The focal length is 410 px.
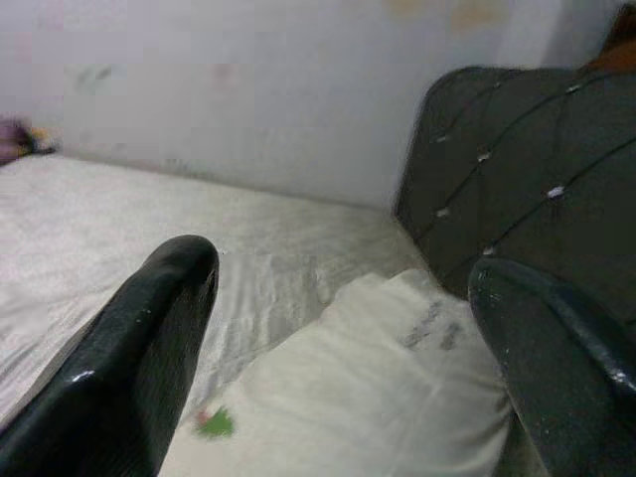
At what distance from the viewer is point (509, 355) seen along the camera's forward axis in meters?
0.086

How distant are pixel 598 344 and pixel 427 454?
0.400m

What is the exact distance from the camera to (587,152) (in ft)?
2.102

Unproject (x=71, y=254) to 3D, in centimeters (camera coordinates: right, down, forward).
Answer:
(-54.0, 4.0, 86.8)

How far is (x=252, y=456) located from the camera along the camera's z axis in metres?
0.381

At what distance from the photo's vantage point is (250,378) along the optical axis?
0.484 meters

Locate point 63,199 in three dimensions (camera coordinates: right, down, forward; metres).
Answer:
(-0.713, -0.103, 1.111)

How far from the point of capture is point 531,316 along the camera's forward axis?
0.078 metres

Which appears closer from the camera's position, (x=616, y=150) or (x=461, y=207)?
(x=616, y=150)

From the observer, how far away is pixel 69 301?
732 millimetres

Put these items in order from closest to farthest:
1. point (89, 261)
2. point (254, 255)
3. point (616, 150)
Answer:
point (616, 150), point (89, 261), point (254, 255)

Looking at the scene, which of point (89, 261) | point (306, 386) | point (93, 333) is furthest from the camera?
point (89, 261)

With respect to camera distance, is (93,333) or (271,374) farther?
(271,374)

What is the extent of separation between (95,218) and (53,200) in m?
0.154

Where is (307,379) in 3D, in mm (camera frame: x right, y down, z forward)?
(-15, 164, 464)

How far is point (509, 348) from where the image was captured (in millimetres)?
86

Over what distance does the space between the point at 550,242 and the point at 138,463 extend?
745mm

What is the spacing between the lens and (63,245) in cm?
89.5

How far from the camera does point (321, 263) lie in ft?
3.502

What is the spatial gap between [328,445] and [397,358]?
156 mm

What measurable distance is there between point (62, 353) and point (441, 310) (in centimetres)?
63.0

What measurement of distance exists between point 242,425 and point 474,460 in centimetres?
24.7

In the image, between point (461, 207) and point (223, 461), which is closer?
point (223, 461)
